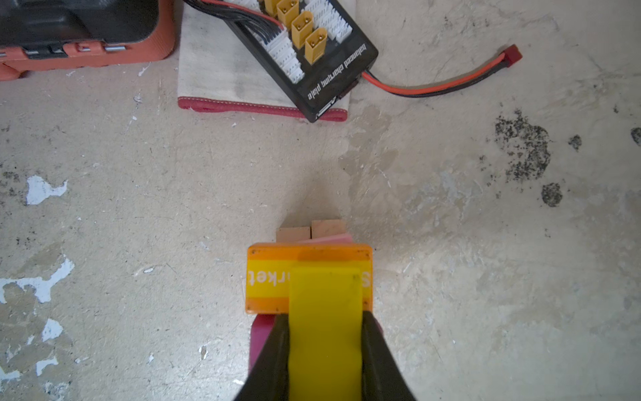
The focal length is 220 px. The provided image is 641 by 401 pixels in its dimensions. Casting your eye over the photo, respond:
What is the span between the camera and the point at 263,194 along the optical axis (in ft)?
0.585

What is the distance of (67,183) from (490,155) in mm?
337

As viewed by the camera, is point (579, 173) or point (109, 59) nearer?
point (109, 59)

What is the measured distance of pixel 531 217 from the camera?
185 millimetres

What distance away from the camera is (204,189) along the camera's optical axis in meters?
0.177

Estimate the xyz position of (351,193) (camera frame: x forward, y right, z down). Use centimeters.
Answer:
(18.1, 2.5, -0.4)

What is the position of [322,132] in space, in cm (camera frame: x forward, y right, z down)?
(18.4, 0.2, -5.0)

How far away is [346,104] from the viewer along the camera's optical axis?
0.178 m

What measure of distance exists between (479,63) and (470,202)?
0.112 metres

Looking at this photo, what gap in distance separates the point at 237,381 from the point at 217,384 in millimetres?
142

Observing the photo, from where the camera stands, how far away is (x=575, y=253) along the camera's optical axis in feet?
0.605

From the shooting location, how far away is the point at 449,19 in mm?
196

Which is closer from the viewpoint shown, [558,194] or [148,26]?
[148,26]

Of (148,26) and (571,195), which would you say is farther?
(571,195)

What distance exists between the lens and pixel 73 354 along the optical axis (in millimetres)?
165

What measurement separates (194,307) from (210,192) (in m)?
0.082

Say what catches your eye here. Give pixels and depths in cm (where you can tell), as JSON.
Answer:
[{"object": "table", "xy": [486, 277], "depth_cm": 18.0}, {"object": "yellow block", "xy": [324, 347], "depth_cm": 7.7}, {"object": "planks", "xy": [327, 229]}]

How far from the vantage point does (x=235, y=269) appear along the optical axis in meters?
0.173
